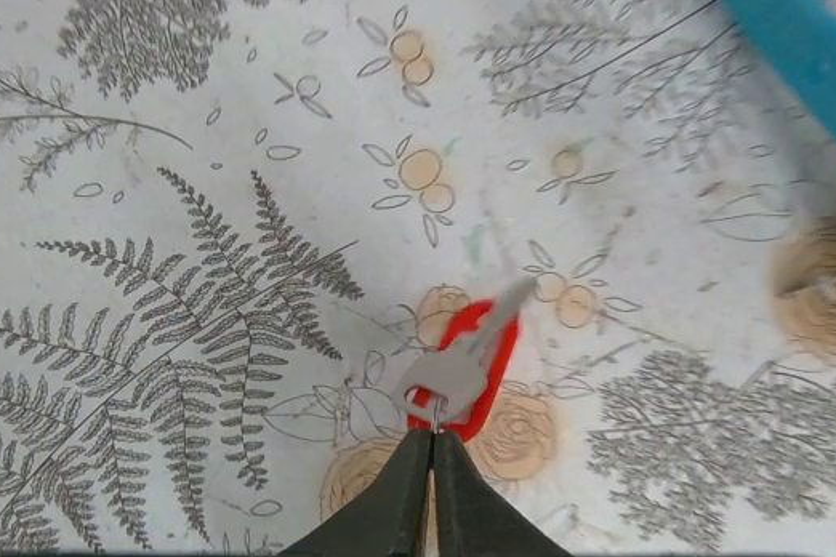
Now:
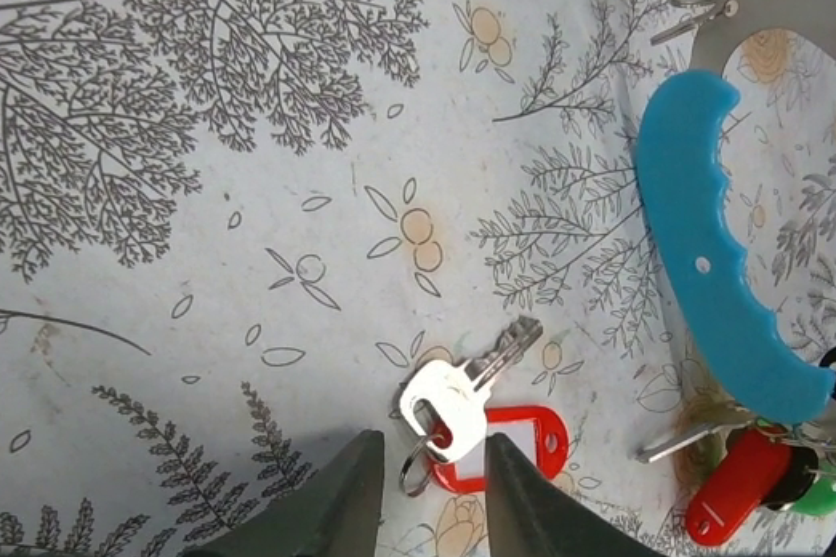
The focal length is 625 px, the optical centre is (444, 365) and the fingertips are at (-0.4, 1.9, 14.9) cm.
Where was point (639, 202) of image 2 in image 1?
out of view
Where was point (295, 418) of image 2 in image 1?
[290, 200]
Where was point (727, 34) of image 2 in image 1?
out of view
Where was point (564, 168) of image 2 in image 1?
out of view
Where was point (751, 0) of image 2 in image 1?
out of view
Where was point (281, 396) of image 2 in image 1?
[280, 182]
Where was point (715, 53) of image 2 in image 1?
out of view
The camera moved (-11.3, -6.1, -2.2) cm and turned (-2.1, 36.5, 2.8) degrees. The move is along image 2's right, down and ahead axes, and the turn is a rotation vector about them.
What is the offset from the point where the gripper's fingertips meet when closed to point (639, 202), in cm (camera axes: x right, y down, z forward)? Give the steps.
Match in image 1: out of view, so can't triangulate
Depth by eye ≈ 20.8 cm
Right of the camera = (x - centre x) × depth / focal length = (639 - 444) × 20.8 / 625 = 6.5 cm
Down from the camera = (y - centre y) × depth / focal length = (202 - 365) × 20.8 / 625 = -5.4 cm
From the fingertips = (right, down, depth) - fingertips = (6.5, -5.4, 20.8) - (-0.4, 1.9, 14.9) = (6.9, -7.3, 5.9) cm
Would closing now pinch that exact spot? no
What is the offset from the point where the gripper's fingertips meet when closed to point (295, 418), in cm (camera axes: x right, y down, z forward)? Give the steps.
Match in image 1: (290, 200)
Lens distortion: small
Corrected for the turn = (290, 200) rotated by (2.1, -36.5, -2.8) degrees = (-334, 104)
Shift in x = -334 - 295 = -629 px
Pixels from centre = -334 - 444 = -778 px
Depth = (focal length × move right - pixels from centre × move ahead) / shift = (625 × (-11.3) - (-778) × (-2.2)) / (-629) = (-7062.5 - 1711.6) / (-629) = -8774.1 / (-629) = 13.9 cm
Right of the camera = (x - centre x) × depth / focal length = (295 - 444) × 13.9 / 625 = -3.3 cm
Down from the camera = (y - centre y) × depth / focal length = (418 - 365) × 13.9 / 625 = 1.2 cm
From the fingertips = (right, down, depth) - fingertips = (-3.3, 1.2, 13.9) - (-0.4, 1.9, 14.9) = (-2.9, -0.7, -1.0) cm
Would closing now pinch that exact spot? maybe
